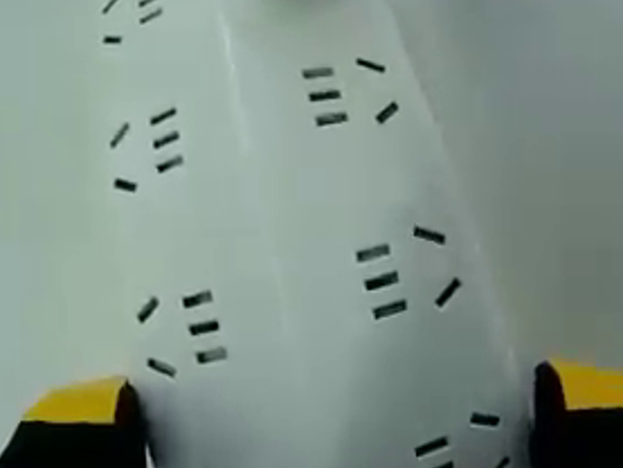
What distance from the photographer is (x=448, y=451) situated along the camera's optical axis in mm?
94

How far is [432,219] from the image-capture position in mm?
110

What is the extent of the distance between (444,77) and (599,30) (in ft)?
0.219

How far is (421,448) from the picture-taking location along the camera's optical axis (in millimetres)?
94

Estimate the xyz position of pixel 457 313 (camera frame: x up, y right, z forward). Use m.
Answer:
(-0.019, 0.033, 0.104)

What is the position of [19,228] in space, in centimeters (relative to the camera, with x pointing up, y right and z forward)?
(-0.2, -9.7, 13.8)

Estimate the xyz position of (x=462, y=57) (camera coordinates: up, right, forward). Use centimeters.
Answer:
(5.5, 4.8, 13.8)

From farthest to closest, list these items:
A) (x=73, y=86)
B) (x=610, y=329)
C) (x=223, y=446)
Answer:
(x=73, y=86), (x=610, y=329), (x=223, y=446)

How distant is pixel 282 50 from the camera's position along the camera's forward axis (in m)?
0.122

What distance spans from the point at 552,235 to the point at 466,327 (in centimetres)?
4.7

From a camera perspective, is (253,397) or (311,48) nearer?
(253,397)

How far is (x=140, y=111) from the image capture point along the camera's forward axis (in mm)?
124

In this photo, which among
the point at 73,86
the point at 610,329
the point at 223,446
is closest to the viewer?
the point at 223,446

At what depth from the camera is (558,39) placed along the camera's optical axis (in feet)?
0.452

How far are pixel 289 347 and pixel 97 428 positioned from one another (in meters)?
0.044

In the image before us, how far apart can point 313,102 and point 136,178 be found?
0.051 m

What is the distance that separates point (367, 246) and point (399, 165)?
0.022 meters

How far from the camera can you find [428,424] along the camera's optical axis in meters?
0.096

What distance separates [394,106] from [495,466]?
91 millimetres

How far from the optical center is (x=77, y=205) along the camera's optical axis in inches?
5.44

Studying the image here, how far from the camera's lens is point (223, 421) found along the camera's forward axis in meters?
0.099

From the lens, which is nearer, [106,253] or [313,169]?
[313,169]
